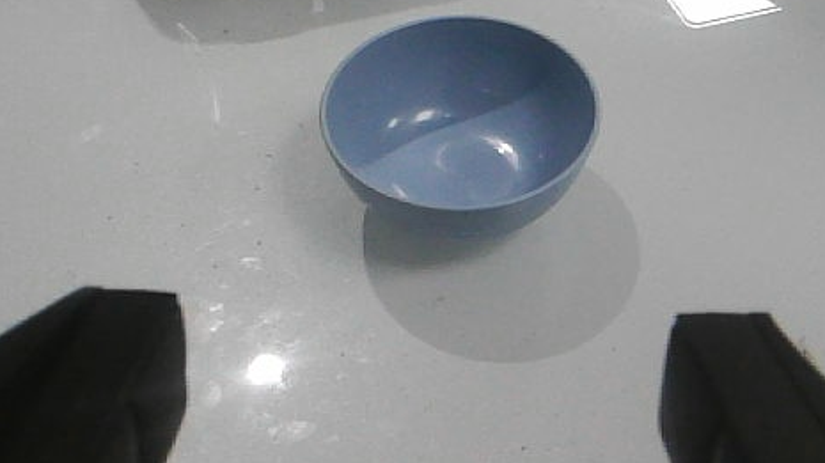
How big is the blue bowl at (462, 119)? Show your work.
Real span ≈ 13.1 cm
Edge pixels: (322, 126), (595, 126)
Apparent span = 595 − 322 = 273 px
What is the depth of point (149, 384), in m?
0.094
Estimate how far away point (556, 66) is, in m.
0.451
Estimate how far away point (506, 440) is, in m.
0.361
